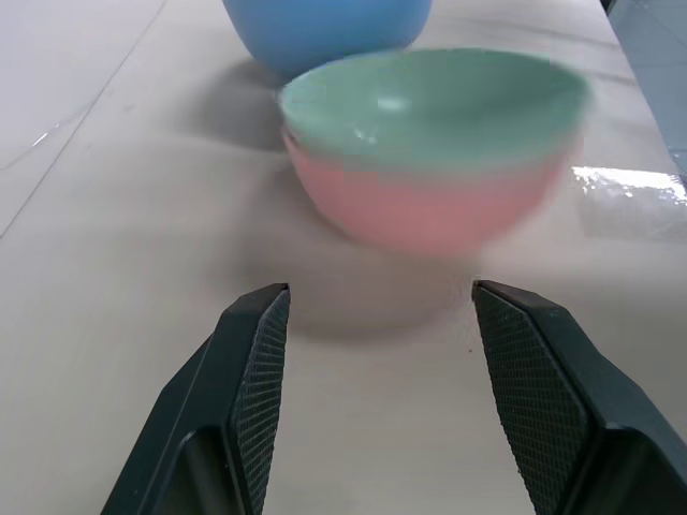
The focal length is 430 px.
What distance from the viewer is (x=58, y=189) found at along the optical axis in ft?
0.802

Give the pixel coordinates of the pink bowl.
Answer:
(420, 203)

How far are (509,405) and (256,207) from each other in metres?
0.183

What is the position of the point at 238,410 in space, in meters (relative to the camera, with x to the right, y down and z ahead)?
(-0.015, 0.022, 0.061)

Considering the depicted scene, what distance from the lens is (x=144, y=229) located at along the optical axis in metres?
0.228

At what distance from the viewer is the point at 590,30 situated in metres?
0.358

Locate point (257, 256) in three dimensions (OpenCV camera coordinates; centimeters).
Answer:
(-4.4, -0.1, 21.8)

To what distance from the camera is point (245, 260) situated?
0.711 ft

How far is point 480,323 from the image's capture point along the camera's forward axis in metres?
0.099

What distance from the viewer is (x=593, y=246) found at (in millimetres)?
231

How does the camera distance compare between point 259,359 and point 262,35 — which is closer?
point 259,359

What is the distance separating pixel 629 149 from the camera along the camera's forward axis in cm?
27.5

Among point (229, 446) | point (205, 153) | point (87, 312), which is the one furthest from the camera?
point (205, 153)

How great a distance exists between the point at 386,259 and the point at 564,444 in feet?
0.524

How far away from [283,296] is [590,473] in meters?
0.064

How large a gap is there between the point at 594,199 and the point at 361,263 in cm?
14.9

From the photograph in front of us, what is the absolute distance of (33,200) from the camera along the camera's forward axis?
240 millimetres

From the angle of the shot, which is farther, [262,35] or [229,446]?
[262,35]
